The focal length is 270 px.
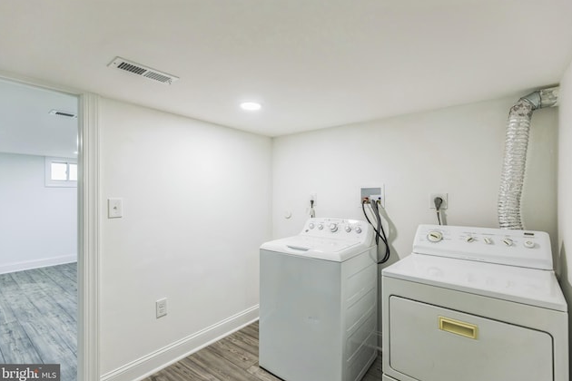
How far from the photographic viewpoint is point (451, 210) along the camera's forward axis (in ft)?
6.30

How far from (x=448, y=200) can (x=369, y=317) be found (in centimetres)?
104

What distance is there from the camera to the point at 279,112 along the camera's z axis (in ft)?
6.79

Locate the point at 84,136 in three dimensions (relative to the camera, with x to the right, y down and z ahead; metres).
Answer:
(-1.23, -0.33, 1.67)

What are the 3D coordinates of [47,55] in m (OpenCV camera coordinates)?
(-1.07, -0.60, 1.22)

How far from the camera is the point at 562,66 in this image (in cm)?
132

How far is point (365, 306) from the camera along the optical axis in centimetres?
197

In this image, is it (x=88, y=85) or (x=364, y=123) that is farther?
(x=364, y=123)

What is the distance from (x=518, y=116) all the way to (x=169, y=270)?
8.40 ft

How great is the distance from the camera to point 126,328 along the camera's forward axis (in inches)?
73.2

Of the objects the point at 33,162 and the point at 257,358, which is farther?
the point at 33,162

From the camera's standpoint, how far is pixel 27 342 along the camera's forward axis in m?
2.39

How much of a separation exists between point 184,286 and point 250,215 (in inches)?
35.3

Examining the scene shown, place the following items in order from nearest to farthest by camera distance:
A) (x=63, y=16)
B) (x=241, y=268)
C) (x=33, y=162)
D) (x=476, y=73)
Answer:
1. (x=63, y=16)
2. (x=476, y=73)
3. (x=241, y=268)
4. (x=33, y=162)

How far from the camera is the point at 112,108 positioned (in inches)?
70.9

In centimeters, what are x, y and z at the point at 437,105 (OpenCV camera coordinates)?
(107, -60, 191)

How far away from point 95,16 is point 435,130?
6.77 feet

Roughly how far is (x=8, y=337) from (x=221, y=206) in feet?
7.42

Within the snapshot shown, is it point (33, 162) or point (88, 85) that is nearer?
point (88, 85)

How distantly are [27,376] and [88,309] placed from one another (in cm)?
87

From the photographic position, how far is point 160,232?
6.75ft

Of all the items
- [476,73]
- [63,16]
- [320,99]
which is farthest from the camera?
[320,99]

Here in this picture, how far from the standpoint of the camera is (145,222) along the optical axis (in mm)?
1973
